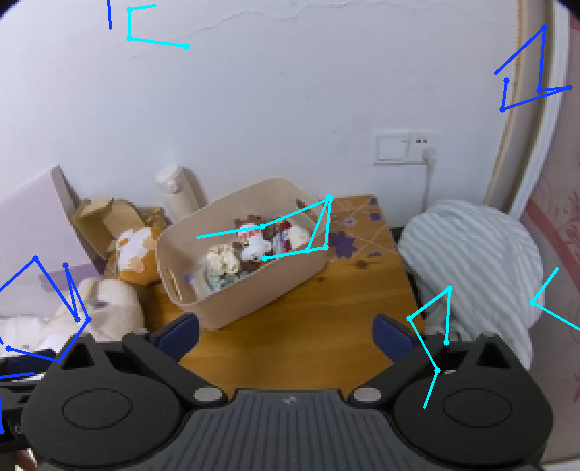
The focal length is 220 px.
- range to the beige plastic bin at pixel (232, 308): 353 millimeters
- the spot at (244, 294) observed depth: 347 millimeters
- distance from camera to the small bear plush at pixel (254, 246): 422 millimeters
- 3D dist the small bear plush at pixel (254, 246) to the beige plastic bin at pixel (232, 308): 126 millimeters
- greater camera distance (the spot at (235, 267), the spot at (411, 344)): The spot at (235, 267)
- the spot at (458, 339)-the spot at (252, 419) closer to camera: The spot at (252, 419)
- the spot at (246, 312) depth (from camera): 383 millimeters
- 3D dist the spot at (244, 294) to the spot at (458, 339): 426 millimeters
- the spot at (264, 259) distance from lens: 430 millimeters
